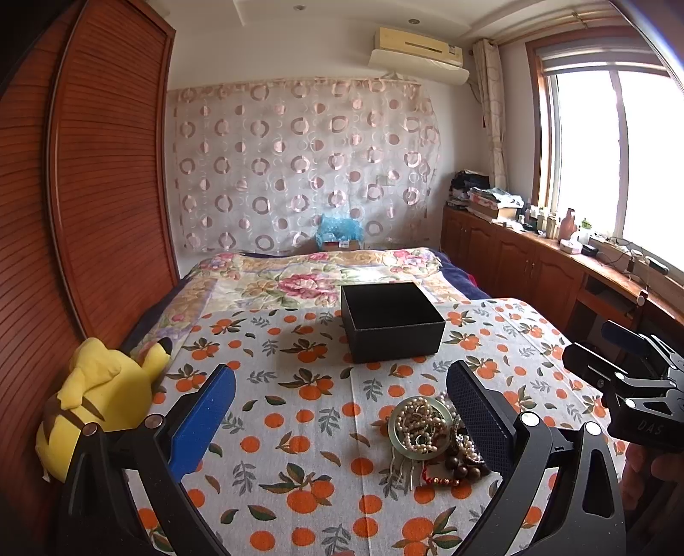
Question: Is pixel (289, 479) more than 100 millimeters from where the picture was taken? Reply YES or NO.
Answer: YES.

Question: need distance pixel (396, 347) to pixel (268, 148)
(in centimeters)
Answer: Approximately 199.8 centimeters.

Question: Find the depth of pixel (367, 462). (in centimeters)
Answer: Approximately 21.6 centimeters.

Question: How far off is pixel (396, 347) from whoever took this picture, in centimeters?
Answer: Approximately 34.1 centimeters.

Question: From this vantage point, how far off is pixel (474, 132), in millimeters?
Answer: Approximately 1918 millimeters.

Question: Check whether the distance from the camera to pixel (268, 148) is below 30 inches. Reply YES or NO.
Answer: NO.

